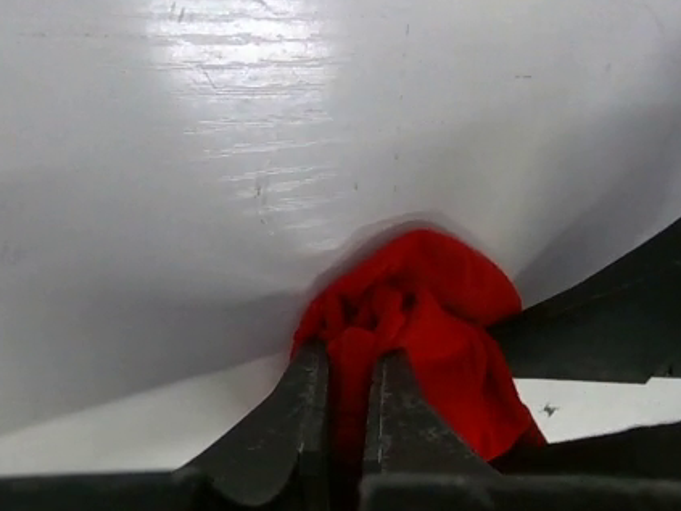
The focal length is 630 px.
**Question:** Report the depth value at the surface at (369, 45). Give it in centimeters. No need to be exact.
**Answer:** 12 cm

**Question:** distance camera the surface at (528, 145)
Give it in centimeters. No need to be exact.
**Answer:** 15 cm

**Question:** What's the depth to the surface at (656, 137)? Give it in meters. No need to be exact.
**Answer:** 0.18 m

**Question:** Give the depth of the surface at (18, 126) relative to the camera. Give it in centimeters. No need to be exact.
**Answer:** 9 cm

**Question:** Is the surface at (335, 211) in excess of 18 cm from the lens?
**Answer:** No

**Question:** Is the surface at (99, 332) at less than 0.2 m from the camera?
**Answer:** Yes

